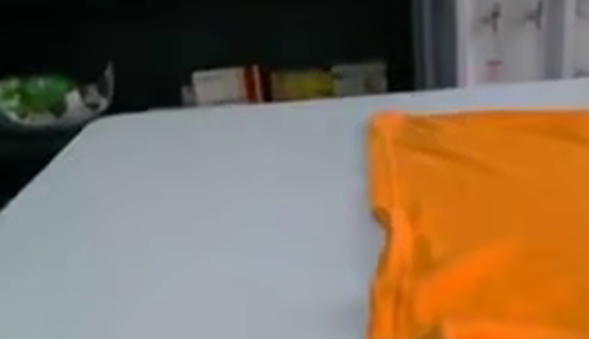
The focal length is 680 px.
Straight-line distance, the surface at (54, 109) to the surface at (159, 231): 143 cm.
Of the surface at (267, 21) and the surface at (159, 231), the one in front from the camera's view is the surface at (159, 231).
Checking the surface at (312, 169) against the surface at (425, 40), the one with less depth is the surface at (312, 169).
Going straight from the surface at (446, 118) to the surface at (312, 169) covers 12 cm.
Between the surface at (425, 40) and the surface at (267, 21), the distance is 45 cm.
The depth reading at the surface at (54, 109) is 179 cm.
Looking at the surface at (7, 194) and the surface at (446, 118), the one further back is the surface at (7, 194).
